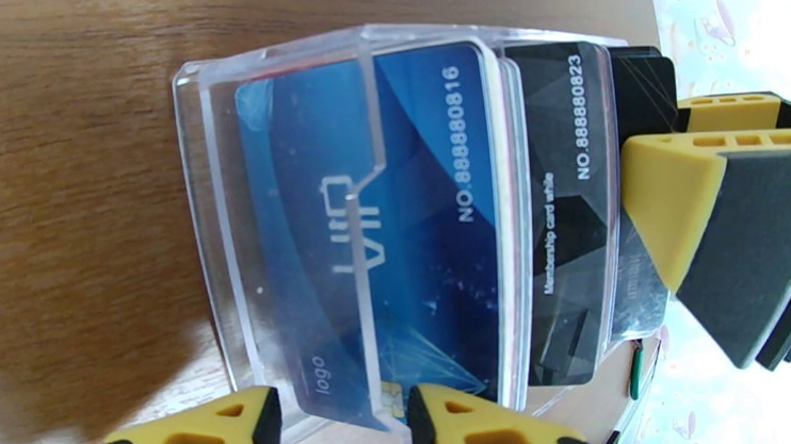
(1) Which sideways error, left or right from the camera's view, does the black VIP credit card seen at (x=566, y=79) have when the gripper is the reference?
Solution: Right
(2) Of the left or right border of the picture, which does the black VIP credit card seen at (x=566, y=79) sit away from?
Solution: Left
